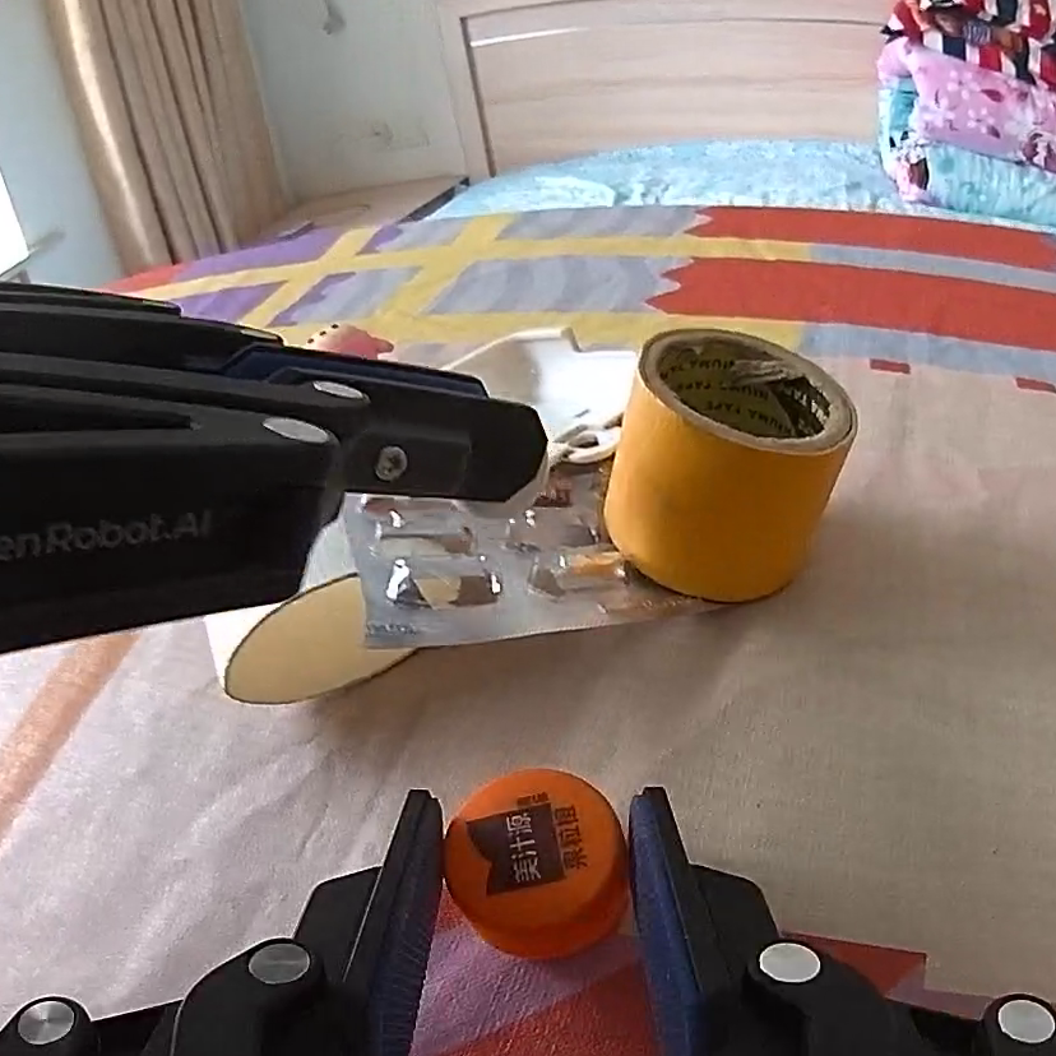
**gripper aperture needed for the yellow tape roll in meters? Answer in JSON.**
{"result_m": 0.04}

